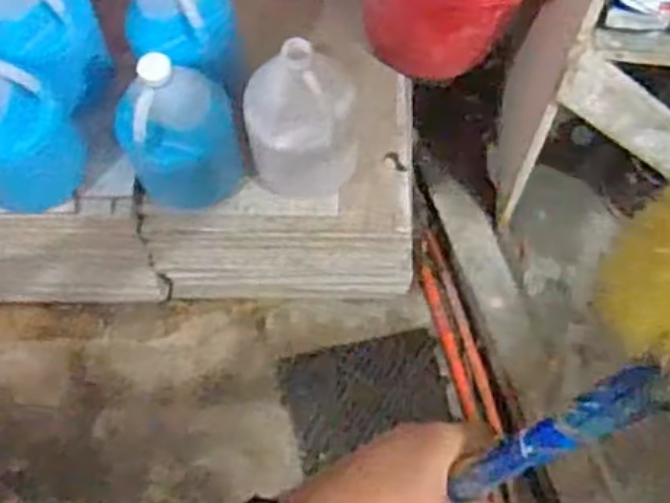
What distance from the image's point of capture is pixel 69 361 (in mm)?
1525

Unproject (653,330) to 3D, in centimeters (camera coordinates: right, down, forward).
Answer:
(15.8, 3.8, 41.8)

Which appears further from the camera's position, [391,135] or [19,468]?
[19,468]

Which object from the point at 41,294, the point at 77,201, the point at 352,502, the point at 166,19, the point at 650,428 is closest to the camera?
the point at 352,502

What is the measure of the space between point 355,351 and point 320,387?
0.292ft

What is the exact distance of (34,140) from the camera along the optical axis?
1.084m

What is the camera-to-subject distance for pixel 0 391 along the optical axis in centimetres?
151.7

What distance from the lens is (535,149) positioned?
4.217ft

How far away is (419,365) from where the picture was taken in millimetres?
1531

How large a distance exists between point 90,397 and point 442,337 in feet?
2.090

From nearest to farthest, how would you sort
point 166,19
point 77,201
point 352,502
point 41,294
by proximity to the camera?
1. point 352,502
2. point 166,19
3. point 77,201
4. point 41,294

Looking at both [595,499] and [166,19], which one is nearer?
[166,19]

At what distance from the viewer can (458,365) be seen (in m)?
1.519

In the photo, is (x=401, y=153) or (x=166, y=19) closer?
(x=166, y=19)

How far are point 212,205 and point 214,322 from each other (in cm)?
35.4

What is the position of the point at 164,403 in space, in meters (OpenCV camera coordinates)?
(-0.302, 0.265, 1.508)

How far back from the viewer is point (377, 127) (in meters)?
1.265

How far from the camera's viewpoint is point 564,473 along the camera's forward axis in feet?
4.435

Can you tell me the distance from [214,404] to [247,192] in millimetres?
458

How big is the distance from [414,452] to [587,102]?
788mm

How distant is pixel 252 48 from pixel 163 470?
735 millimetres

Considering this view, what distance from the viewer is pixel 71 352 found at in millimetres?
1528

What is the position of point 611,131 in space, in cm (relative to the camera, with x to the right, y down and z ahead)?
(39.2, -17.1, 116.4)
